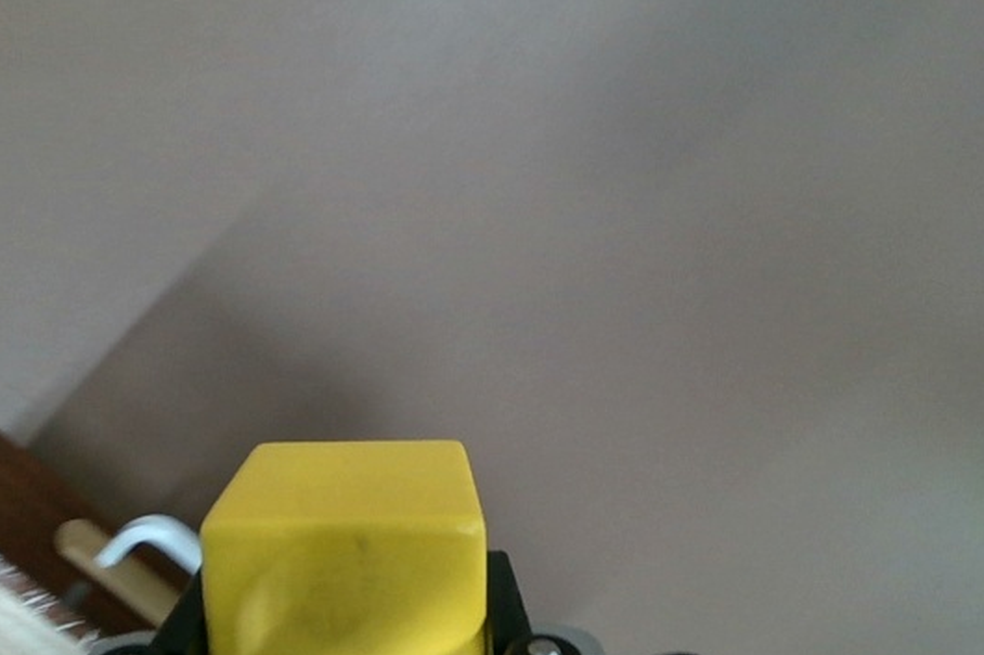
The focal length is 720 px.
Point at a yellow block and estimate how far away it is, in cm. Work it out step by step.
Position in the image: (342, 546)
Endpoints: (207, 604), (483, 604)
Size in pixels = 483 − 207 = 276 px
Real size ≈ 4.7 cm
Distance from the camera = focal length × real size / size in pixels = 720 × 4.7 / 276 = 12.3 cm
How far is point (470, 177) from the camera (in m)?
0.43
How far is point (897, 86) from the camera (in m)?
0.44
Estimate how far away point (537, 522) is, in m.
0.48
